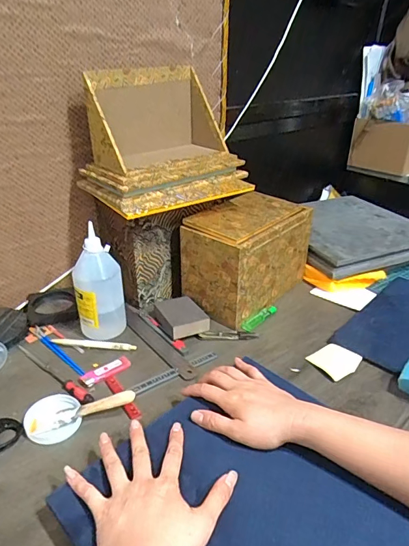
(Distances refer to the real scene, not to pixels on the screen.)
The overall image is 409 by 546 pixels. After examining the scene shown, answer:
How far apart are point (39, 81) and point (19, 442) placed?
539mm

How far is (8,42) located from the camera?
60.6 cm

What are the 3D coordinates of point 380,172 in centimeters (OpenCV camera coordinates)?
(56.9, -32.4, 132.6)

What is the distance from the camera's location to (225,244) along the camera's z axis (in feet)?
2.15

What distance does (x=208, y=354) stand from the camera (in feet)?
2.16

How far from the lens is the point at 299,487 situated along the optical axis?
1.401 feet

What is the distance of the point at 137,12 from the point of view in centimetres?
69.3

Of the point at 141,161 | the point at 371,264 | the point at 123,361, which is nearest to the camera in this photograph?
the point at 123,361

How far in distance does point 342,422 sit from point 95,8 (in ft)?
2.29

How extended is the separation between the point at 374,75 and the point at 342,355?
39.06 inches

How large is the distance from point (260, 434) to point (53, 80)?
0.62 meters

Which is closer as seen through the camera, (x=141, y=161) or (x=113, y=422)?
(x=113, y=422)

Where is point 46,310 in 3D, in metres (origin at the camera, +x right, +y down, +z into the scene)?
(-0.296, 0.070, 0.765)

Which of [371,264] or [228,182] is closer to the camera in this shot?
[228,182]

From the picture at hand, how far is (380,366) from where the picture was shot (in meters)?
0.64

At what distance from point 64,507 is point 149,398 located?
0.19 meters

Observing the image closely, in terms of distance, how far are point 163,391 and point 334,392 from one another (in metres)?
0.25

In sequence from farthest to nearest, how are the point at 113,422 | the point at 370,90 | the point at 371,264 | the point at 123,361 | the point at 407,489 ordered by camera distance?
the point at 370,90 → the point at 371,264 → the point at 123,361 → the point at 113,422 → the point at 407,489

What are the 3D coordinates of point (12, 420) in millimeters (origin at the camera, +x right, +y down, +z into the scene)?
(-254, 195, 540)

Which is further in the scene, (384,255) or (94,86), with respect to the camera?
(384,255)

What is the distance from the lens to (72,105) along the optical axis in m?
0.70

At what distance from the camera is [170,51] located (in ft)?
2.50

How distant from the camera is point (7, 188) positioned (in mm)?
693
